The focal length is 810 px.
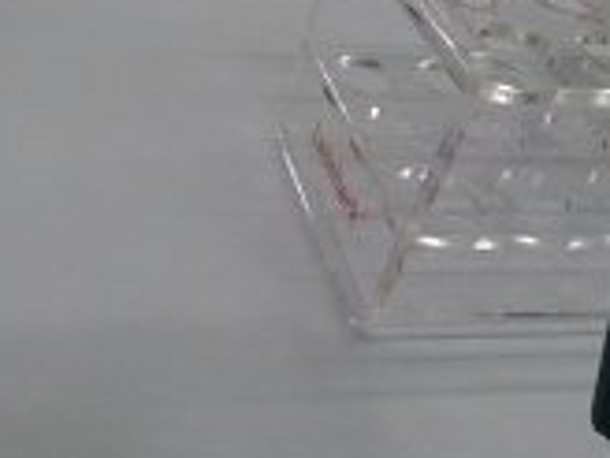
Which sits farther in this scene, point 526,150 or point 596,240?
point 596,240

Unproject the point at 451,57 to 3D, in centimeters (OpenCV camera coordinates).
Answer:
(2.7, -3.2, 16.3)

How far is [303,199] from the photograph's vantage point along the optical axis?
9.21 inches

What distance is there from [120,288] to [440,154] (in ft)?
0.262

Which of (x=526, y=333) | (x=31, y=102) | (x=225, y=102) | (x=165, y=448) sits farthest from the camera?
(x=225, y=102)

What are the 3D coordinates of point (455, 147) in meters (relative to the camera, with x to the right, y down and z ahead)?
(0.028, -0.016, 0.167)

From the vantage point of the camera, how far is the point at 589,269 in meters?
0.217

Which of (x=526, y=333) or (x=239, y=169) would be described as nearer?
(x=526, y=333)

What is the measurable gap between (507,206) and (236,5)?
6.32 inches

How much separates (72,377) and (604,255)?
13.2 cm

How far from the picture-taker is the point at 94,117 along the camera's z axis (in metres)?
0.240

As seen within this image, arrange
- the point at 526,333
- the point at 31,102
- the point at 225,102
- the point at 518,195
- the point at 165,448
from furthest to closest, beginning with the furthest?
1. the point at 225,102
2. the point at 31,102
3. the point at 526,333
4. the point at 518,195
5. the point at 165,448

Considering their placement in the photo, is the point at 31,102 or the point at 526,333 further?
the point at 31,102

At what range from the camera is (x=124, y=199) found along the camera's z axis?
0.709 feet

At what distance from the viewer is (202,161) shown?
0.774 feet

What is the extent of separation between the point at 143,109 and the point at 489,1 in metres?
0.110

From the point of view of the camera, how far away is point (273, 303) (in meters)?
0.202

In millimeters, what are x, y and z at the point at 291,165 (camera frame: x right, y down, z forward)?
(-5, -18, 243)

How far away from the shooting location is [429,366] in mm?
199

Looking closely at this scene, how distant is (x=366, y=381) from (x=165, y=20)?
16.2 cm

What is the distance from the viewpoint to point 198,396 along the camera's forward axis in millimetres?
175

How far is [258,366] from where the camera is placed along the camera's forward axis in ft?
0.608

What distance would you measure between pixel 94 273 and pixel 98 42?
108mm
